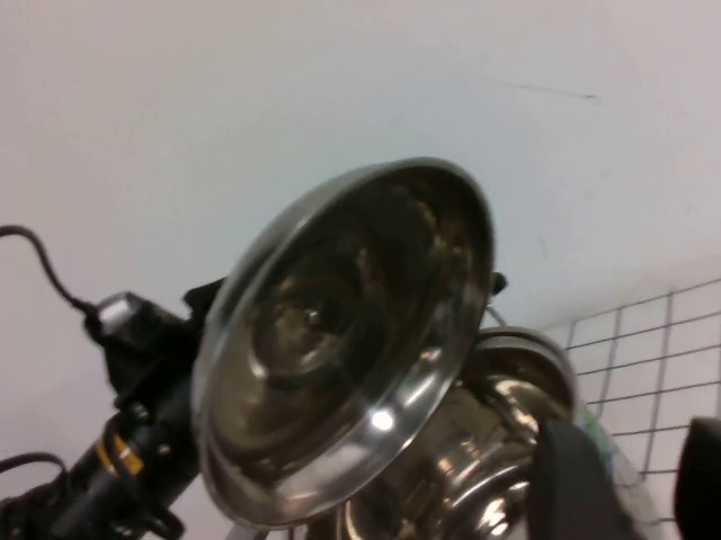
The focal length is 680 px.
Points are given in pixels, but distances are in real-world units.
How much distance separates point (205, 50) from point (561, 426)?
0.56 meters

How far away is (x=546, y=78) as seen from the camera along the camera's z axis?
0.53 m

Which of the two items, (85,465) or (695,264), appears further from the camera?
(695,264)

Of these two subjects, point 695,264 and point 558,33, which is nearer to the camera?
point 558,33

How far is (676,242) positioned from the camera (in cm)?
58.7

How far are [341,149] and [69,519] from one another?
1.299 ft

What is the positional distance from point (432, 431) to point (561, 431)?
418mm

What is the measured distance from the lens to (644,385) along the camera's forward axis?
0.55m

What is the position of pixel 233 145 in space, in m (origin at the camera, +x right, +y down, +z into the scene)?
(-0.120, -0.135, 0.662)

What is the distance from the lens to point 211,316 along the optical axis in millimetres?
329

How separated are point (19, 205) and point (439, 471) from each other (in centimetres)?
60.2

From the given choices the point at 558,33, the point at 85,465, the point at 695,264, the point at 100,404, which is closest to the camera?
the point at 85,465

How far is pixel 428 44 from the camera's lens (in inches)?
21.16

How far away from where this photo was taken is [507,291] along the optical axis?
685 millimetres

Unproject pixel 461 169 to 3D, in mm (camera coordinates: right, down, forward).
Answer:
(91, -102, 604)

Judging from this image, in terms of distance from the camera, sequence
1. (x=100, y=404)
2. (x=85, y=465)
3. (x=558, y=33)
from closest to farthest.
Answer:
(x=85, y=465), (x=558, y=33), (x=100, y=404)

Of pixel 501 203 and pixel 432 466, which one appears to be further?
pixel 501 203

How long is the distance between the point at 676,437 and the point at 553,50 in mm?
295

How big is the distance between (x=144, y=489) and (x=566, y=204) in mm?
419

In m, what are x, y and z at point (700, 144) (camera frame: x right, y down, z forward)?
(0.259, -0.107, 0.523)

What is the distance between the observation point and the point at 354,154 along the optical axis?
63.0cm

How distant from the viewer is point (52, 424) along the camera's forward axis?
1.10 metres

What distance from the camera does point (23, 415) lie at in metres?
1.11
